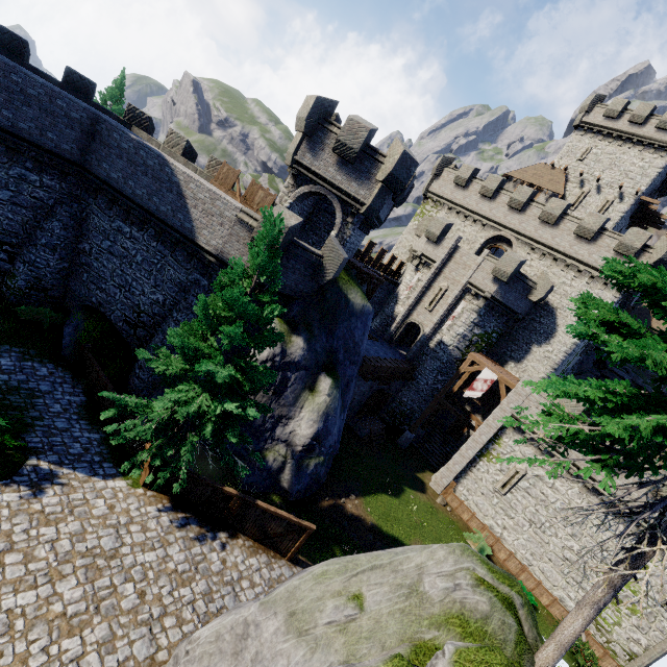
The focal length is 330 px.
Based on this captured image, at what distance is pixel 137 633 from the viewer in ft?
25.7

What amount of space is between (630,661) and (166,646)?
25.4m

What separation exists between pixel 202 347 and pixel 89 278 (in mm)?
11626

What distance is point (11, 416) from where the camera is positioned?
10.7m

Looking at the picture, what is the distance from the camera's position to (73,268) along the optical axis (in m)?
18.3

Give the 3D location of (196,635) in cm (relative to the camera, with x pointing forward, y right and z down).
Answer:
(701, -288, 634)

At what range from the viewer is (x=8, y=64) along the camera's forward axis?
13.7m

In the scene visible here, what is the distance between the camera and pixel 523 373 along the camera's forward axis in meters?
28.3

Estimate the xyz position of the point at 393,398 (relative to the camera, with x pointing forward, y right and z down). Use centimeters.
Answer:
(3052, 548, 596)

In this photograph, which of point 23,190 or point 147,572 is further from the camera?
point 23,190

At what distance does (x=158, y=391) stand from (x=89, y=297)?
7.40 metres

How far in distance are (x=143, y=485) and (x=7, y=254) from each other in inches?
598

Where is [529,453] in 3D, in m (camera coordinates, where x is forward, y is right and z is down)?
(22.33, 13.15, 8.06)

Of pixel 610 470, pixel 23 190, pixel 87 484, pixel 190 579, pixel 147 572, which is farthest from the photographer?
pixel 23 190

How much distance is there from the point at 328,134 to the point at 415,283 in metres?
16.3

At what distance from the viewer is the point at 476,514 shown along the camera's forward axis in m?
23.8

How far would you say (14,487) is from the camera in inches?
356

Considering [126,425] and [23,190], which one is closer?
[126,425]

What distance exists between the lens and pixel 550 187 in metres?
37.3

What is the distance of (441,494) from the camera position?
25094 mm

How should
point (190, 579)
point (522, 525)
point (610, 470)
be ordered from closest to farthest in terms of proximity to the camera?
point (610, 470)
point (190, 579)
point (522, 525)

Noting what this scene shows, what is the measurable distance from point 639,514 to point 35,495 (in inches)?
540

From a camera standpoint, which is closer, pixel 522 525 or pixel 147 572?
pixel 147 572
